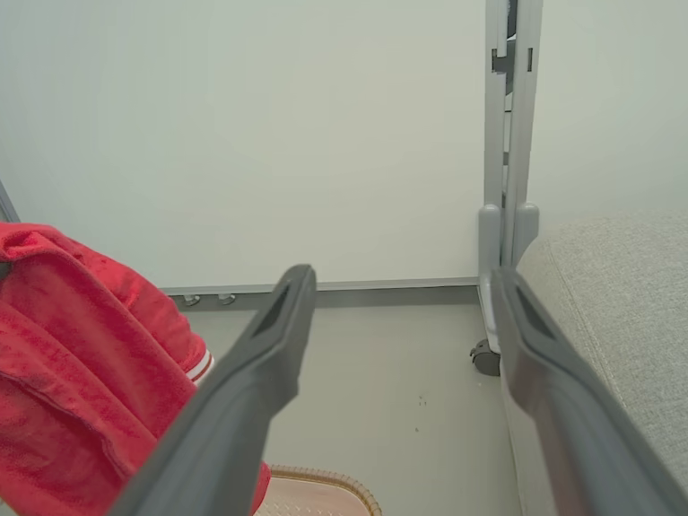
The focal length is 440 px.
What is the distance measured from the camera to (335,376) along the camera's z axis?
31.10 inches

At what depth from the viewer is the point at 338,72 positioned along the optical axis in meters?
0.71

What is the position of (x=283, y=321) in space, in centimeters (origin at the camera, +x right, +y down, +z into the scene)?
(-1.2, 1.3, 9.3)

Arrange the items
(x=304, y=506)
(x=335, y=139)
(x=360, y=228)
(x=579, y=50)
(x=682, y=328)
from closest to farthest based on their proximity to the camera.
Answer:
(x=682, y=328) → (x=304, y=506) → (x=579, y=50) → (x=335, y=139) → (x=360, y=228)

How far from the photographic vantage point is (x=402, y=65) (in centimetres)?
68.9

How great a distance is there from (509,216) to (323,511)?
1.835 feet

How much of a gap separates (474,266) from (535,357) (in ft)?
2.62

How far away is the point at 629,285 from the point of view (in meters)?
0.35

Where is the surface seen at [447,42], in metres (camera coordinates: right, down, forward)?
(0.161, -0.336, 0.661)

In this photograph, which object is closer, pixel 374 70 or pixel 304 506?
pixel 304 506

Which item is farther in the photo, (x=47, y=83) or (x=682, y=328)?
(x=47, y=83)

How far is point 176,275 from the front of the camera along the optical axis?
3.182 ft

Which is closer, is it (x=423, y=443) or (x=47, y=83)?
(x=423, y=443)

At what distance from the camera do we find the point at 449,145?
0.74 metres

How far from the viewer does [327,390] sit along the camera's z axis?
764mm

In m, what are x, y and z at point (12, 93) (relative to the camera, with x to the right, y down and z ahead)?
(-0.593, -0.294, 0.815)

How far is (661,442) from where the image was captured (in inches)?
9.67

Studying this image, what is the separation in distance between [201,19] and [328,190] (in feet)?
1.12

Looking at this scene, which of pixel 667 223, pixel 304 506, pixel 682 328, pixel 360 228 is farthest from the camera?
pixel 360 228

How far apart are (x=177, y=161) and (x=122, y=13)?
0.820 feet

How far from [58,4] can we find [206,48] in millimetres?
248

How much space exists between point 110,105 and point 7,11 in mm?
210

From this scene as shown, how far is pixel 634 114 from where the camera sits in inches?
25.83
